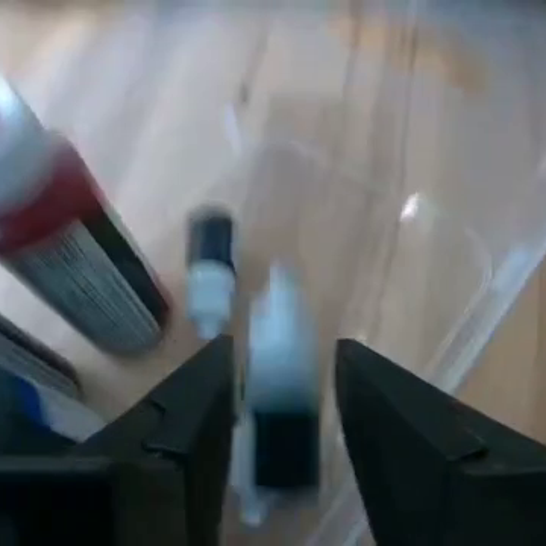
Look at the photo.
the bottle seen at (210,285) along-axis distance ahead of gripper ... 61 mm
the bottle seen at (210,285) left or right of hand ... left
